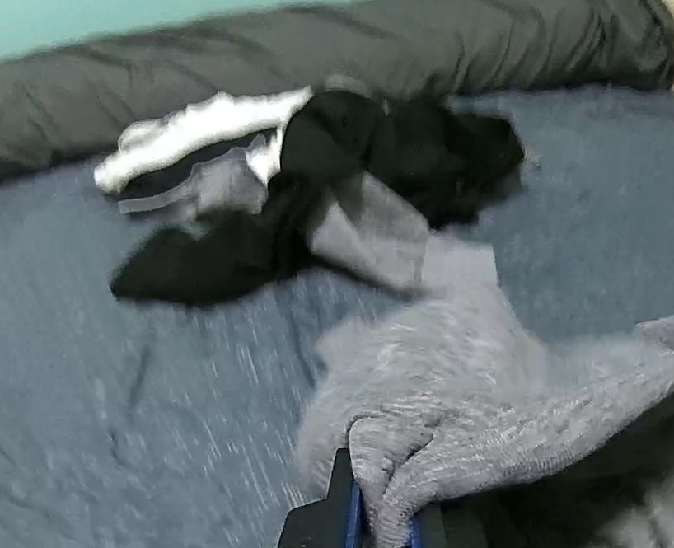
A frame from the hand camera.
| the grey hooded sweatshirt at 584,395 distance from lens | 11.6cm |
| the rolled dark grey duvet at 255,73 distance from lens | 81.4cm |
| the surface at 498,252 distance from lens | 48.7cm |
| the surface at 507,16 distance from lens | 89.4cm |
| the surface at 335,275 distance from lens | 47.6cm |
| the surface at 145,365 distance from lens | 39.8cm |
